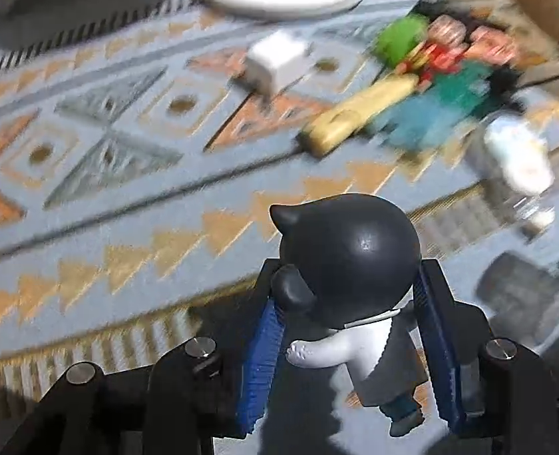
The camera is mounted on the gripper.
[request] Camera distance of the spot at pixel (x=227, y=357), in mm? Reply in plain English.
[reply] In this image, the depth of the spot at pixel (x=227, y=357) is roughly 83 millimeters.
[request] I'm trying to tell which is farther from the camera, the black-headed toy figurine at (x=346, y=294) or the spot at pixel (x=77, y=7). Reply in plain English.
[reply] Of the black-headed toy figurine at (x=346, y=294) and the spot at pixel (x=77, y=7), the more distant from the viewpoint is the spot at pixel (x=77, y=7).
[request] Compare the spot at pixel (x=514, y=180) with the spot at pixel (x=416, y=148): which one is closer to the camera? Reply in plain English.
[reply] Of the spot at pixel (x=514, y=180) and the spot at pixel (x=416, y=148), the camera is closer to the spot at pixel (x=514, y=180).
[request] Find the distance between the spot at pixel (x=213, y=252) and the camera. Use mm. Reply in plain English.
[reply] The image puts the spot at pixel (x=213, y=252) at a depth of 190 millimeters.
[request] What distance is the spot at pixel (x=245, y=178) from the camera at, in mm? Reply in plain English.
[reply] From where the picture was taken, the spot at pixel (x=245, y=178) is about 211 millimeters away.
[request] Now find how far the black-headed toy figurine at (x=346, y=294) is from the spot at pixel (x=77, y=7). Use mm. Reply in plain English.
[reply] Taking depth into account, the spot at pixel (x=77, y=7) and the black-headed toy figurine at (x=346, y=294) are 378 millimeters apart.
